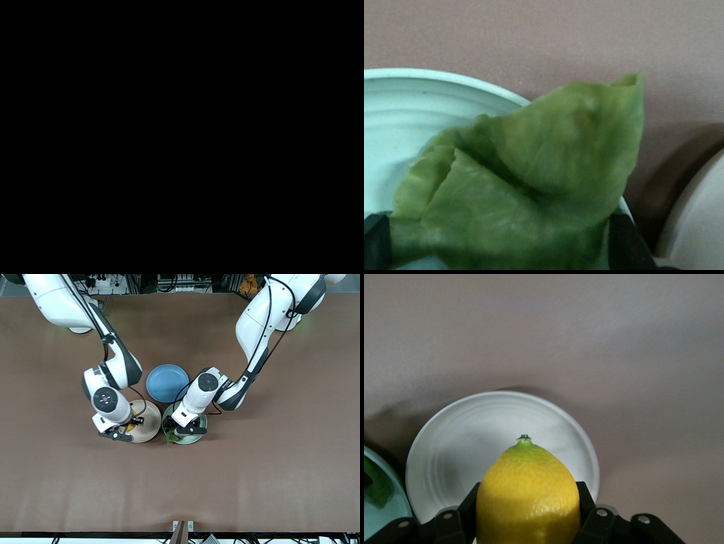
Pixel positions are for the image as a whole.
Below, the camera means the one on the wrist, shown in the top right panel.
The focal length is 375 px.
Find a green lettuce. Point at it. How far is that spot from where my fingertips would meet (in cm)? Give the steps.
Where the fingertips would meet: at (499, 231), depth ≈ 16.4 cm
Green lettuce: at (525, 207), depth ≈ 13.9 cm
Forward = object depth - fingertip depth = 13.9 - 16.4 = -2.5 cm
Right of the fingertips ≈ 1.1 cm
Down from the fingertips ≈ -1.9 cm
Total distance = sqrt(forward^2 + right^2 + down^2) = sqrt((-2.5)^2 + 1.1^2 + (-1.9)^2) = 3.3 cm
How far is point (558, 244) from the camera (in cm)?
14.0
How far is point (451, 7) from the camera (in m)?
0.164
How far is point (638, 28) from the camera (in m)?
0.197
